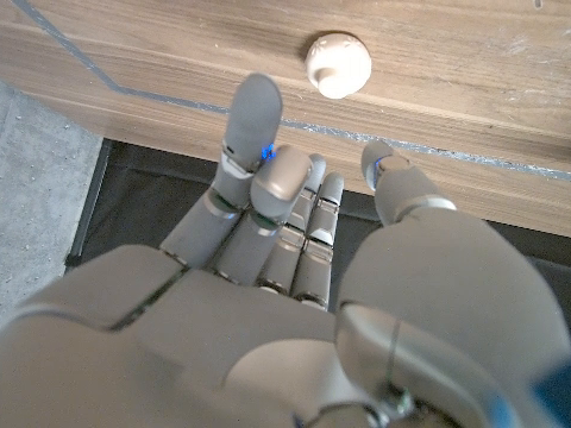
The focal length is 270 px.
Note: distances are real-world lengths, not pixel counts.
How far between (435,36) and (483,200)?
0.37 meters

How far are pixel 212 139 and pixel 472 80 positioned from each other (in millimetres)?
372

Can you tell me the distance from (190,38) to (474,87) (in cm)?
23.4

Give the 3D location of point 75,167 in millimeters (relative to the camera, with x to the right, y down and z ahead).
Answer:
(-443, -91, 577)

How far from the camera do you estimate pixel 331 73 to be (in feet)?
0.65

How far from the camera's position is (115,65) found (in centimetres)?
30.5

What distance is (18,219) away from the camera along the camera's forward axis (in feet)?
1.59

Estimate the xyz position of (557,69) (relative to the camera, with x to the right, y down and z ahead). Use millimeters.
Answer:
(181, -89, 176)

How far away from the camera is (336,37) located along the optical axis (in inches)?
7.42

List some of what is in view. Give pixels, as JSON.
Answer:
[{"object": "small pale ring", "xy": [337, 63]}]

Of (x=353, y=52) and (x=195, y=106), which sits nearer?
(x=353, y=52)

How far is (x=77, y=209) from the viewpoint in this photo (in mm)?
600

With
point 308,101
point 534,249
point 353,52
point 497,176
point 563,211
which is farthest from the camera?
point 534,249

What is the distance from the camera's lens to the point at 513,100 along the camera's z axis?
0.21 meters

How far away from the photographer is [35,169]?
0.50 m

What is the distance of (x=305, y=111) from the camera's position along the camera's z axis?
0.30 meters

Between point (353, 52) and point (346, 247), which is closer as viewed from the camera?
point (353, 52)

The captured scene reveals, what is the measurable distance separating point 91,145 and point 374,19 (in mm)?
652
